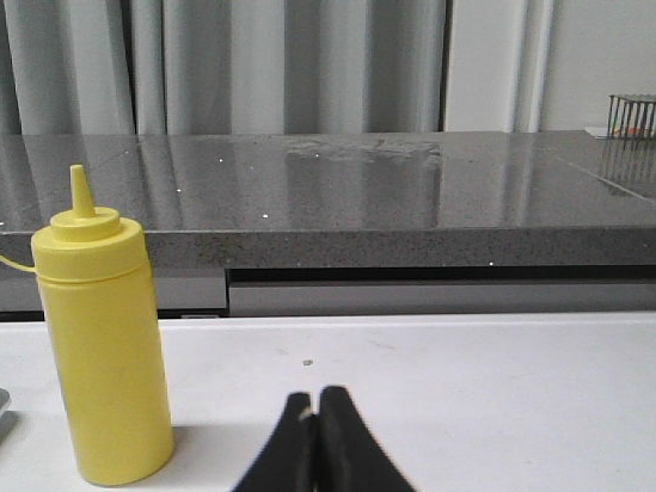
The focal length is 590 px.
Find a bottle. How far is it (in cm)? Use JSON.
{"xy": [90, 253], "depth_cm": 32.2}
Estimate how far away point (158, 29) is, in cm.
107.0
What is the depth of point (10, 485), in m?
0.38
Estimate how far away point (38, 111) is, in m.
1.12
